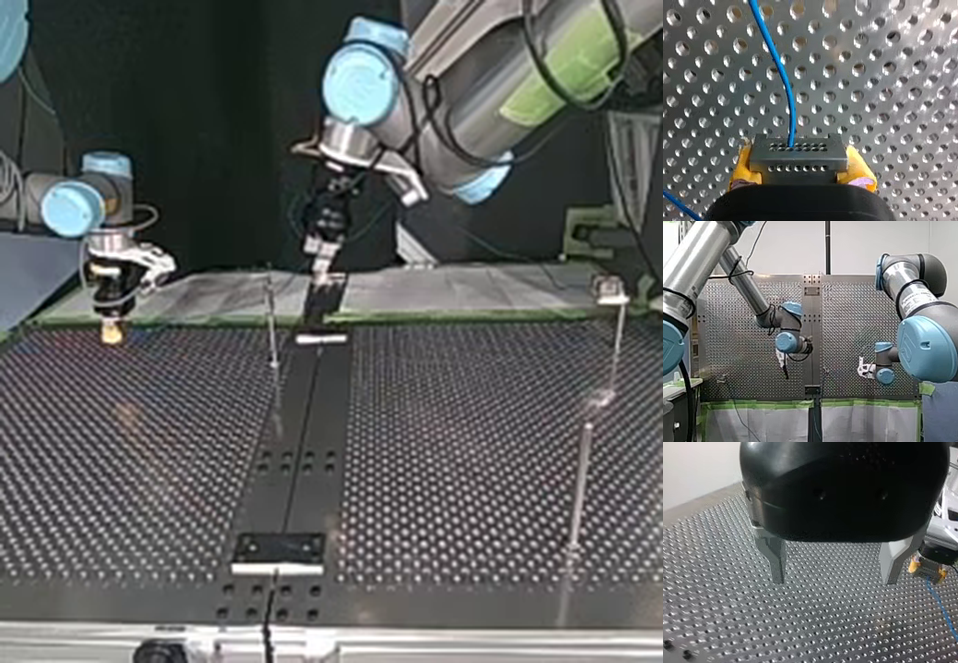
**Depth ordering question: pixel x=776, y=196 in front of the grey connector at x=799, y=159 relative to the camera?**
Yes

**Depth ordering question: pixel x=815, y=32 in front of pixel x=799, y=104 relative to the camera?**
Yes

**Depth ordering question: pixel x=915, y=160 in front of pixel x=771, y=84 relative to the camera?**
No

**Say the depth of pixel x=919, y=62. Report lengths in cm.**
19.9

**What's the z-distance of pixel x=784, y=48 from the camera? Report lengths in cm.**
18.8

